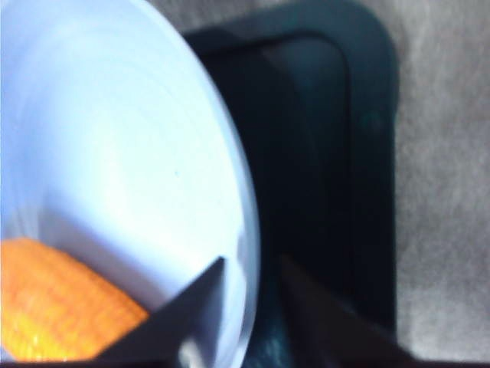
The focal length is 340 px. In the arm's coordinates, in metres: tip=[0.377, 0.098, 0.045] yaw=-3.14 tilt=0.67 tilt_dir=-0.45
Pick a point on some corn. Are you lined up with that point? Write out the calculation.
Corn: at (53, 307)
Where the gripper would land if lowered straight down: (253, 265)
Gap right in the image ≈ -0.086 m
Gap up in the image ≈ -0.029 m
Image right, in the arm's axes = (cos(yaw), sin(yaw)) = (cos(-3.14), sin(-3.14)) = (-1.000, -0.002)
Image up, in the arm's axes = (-sin(yaw), cos(yaw)) = (0.002, -1.000)
Move = gap right · image right + gap up · image up = -0.086 · (-1.000, -0.002) + (-0.029) · (0.002, -1.000) = (0.086, 0.029) m
Goal = tip + move = (0.377, 0.098) + (0.086, 0.029) = (0.463, 0.127) m
Distance to move = √(0.086² + 0.029²) = 0.091 m
Lined up (within 0.02 m)? 0.091 ≥ 0.02, so no
